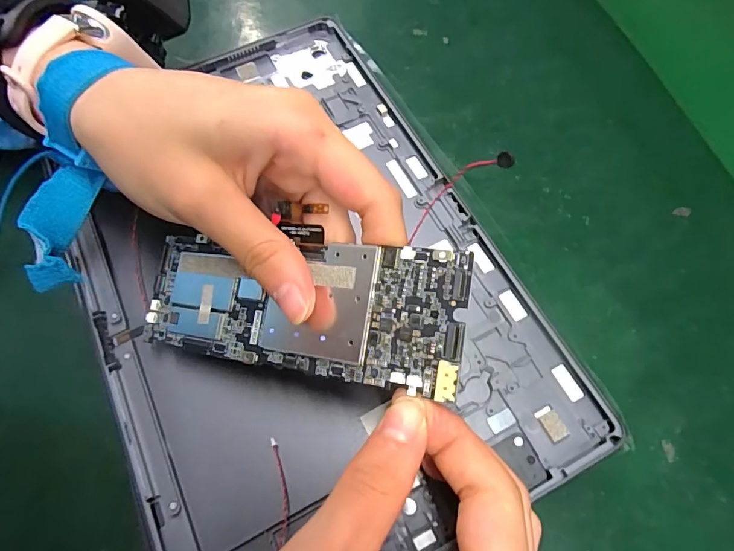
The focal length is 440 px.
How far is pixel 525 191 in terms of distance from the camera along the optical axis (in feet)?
0.82

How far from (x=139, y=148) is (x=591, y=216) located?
219 mm

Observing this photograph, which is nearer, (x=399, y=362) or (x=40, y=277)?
(x=399, y=362)

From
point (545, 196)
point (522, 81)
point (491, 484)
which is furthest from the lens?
point (522, 81)

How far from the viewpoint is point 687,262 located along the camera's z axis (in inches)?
9.06

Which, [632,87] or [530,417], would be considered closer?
[530,417]

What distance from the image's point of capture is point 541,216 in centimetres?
24.2

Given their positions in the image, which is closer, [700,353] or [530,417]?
[530,417]

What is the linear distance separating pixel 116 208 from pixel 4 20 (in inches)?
3.09

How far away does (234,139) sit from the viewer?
0.14 m

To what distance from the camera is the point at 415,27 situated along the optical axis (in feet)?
0.96

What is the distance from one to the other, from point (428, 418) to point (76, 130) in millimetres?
151

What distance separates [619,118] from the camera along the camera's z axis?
26.8cm

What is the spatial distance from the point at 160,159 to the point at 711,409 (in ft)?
0.82

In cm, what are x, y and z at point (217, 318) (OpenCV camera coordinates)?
(-5.5, 1.6, 16.4)

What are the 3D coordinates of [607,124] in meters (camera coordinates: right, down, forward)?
(0.144, -0.090, 0.266)

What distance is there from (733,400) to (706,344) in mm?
27

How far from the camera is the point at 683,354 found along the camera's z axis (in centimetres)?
21.2

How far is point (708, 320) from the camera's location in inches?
8.64

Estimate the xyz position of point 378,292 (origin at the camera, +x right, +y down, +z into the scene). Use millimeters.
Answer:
(4, 6, 143)

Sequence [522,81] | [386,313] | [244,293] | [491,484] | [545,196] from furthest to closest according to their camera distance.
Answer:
[522,81] → [545,196] → [244,293] → [386,313] → [491,484]

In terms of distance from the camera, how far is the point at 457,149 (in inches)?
10.25

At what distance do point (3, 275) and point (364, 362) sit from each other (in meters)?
0.20
